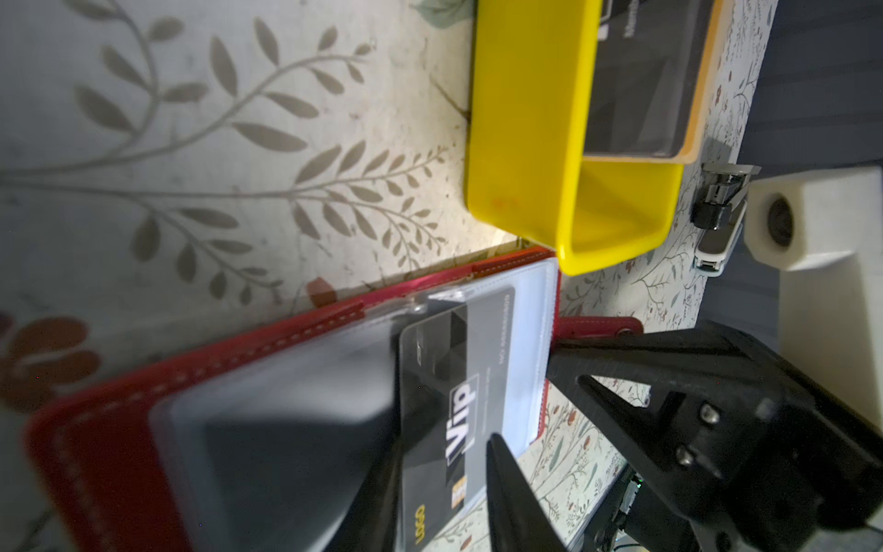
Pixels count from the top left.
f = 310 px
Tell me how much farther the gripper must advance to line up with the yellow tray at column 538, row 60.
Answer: 2.2 cm
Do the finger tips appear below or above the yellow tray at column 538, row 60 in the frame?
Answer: below
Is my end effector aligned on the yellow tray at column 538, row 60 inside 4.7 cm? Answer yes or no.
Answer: no
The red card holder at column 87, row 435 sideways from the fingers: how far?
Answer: left: 5.8 cm
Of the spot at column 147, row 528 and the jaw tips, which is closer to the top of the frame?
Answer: the jaw tips
